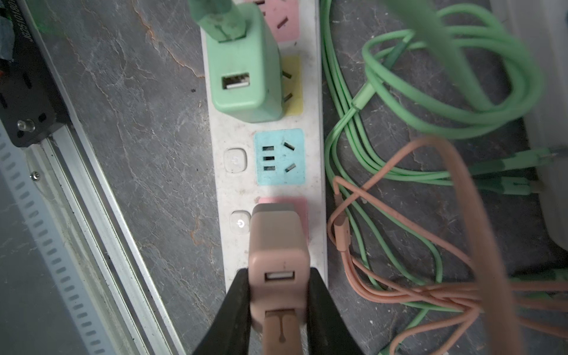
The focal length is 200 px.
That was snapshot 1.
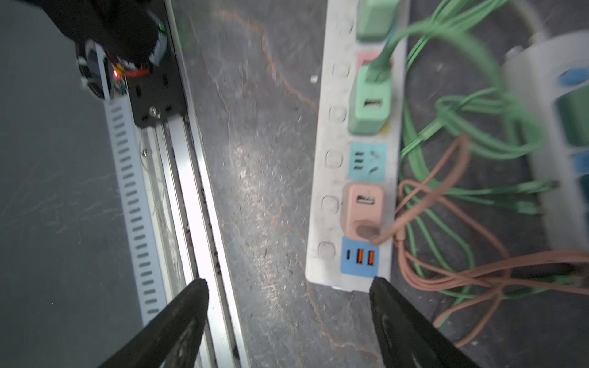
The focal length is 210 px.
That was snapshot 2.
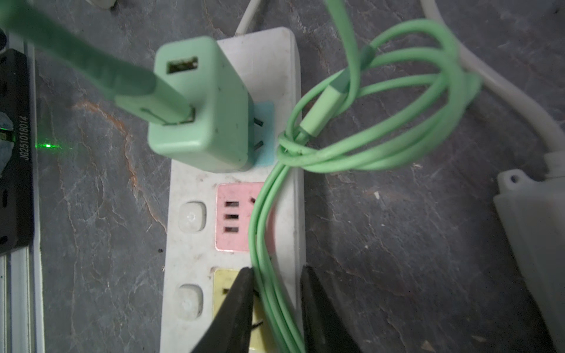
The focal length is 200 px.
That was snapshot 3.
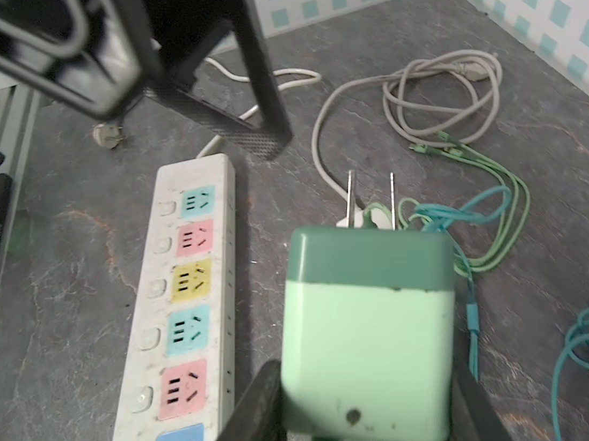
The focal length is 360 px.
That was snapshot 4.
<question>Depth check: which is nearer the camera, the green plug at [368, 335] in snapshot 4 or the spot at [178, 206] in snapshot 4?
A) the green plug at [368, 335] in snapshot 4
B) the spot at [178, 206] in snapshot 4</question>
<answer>A</answer>
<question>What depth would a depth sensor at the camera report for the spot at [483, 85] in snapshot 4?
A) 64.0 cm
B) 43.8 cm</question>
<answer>B</answer>
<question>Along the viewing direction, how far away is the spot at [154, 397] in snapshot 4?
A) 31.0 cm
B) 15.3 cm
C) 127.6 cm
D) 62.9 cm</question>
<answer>A</answer>
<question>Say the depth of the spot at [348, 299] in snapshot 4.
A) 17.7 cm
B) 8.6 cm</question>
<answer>B</answer>
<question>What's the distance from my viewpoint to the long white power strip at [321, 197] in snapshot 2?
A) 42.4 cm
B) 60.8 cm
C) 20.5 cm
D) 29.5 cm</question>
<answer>C</answer>
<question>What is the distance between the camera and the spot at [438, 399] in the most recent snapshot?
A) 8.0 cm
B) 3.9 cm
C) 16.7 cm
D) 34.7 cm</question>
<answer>A</answer>
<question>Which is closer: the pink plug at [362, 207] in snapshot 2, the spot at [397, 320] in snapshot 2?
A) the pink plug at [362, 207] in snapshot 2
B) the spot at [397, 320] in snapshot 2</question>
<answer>B</answer>
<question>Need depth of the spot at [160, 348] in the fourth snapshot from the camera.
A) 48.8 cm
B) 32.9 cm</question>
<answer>B</answer>
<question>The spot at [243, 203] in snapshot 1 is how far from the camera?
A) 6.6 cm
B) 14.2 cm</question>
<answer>B</answer>
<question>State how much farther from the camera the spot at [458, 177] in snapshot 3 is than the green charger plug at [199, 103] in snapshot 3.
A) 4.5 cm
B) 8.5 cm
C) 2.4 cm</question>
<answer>A</answer>
